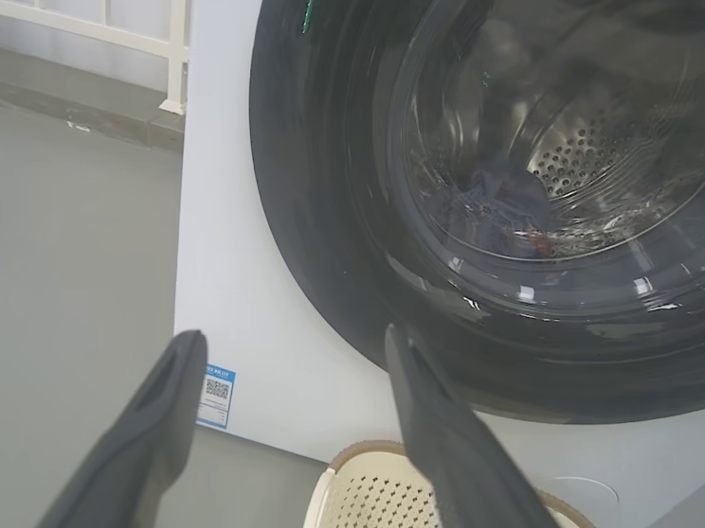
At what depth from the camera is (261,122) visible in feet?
1.007

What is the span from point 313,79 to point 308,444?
40.8 cm

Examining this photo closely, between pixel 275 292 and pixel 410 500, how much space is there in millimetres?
262

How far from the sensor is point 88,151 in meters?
0.960

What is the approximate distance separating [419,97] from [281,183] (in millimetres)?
116

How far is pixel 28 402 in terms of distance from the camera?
516mm

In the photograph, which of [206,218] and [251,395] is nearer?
[206,218]

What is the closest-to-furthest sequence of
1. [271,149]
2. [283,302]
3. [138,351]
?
[271,149]
[283,302]
[138,351]

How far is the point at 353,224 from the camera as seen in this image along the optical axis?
0.354 m

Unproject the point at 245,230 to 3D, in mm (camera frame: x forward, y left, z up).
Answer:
(385, 90, 28)

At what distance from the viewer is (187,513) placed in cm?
47.6

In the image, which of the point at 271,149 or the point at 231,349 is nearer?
the point at 271,149

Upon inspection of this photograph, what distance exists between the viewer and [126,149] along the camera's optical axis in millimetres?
1009

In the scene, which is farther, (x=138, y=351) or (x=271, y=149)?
(x=138, y=351)

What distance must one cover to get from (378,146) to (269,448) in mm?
404

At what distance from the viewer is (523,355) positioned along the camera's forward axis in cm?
39.3

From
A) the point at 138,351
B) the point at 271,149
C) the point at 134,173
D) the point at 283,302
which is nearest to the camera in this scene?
the point at 271,149

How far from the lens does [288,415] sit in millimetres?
513

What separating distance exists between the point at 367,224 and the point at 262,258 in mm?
101

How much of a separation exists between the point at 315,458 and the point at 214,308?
234 millimetres

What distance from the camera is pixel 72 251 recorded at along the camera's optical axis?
72.7 cm

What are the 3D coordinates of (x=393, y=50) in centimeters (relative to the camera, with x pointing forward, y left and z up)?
(30.8, -2.8, 14.3)

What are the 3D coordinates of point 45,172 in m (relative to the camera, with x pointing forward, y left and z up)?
(0.860, 0.614, 0.183)
